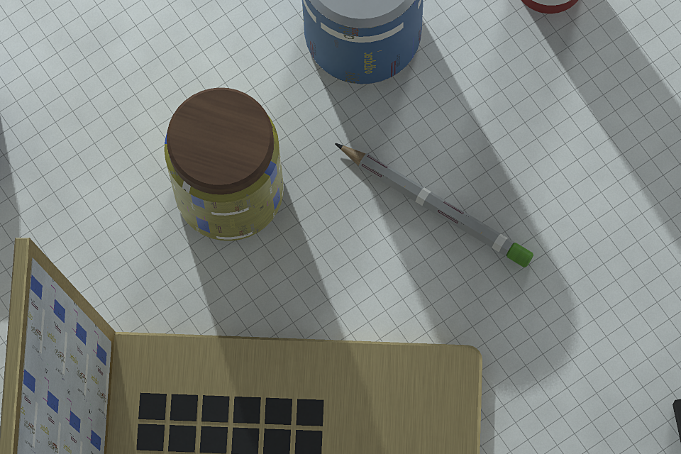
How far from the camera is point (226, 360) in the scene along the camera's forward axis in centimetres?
163.2

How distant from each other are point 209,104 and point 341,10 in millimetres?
96

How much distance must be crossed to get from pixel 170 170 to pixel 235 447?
172 millimetres

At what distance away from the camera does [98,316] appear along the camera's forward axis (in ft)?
5.241

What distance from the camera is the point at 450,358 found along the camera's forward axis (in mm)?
1630

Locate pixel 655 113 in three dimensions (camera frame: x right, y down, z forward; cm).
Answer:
(19.7, -7.1, 168.4)

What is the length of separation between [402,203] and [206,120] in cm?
15.9

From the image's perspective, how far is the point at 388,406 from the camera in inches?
63.88

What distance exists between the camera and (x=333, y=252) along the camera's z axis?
1.662 m

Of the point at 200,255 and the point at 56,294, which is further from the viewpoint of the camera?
the point at 200,255

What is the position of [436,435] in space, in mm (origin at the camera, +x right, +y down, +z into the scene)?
(58, 125, 1617)

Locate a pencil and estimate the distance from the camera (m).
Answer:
(439,206), 1.659 m

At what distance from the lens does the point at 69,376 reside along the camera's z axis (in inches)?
60.05

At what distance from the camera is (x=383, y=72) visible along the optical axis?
5.490 feet

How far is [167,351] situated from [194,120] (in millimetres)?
152

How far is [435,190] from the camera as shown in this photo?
1672mm

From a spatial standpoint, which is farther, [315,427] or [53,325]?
[315,427]

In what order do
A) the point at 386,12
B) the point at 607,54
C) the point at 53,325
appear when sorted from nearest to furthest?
the point at 53,325
the point at 386,12
the point at 607,54
